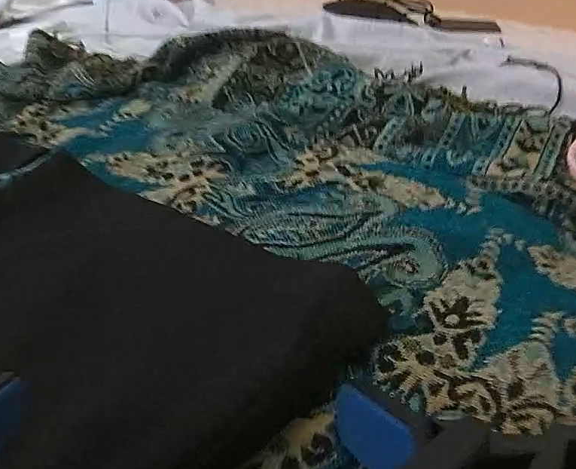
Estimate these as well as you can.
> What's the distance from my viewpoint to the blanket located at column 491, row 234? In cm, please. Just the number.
23.3
